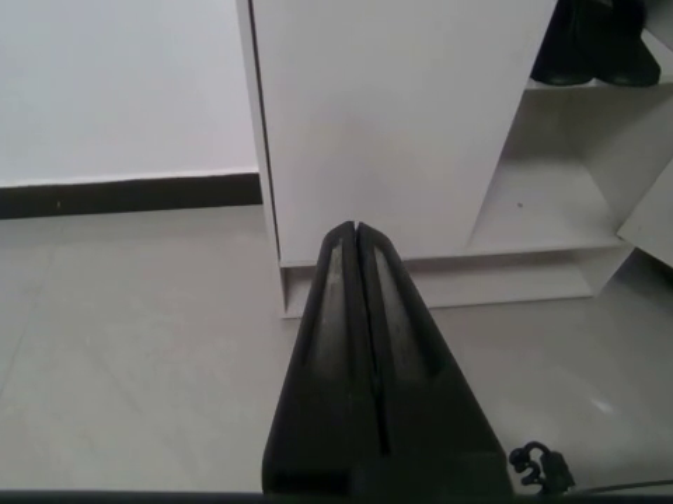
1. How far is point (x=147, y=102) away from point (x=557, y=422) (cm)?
Approximately 63.5 centimeters
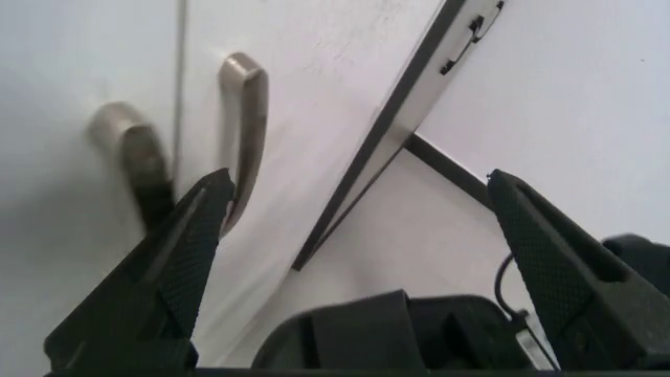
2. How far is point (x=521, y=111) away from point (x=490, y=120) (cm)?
Approximately 10.4 centimeters
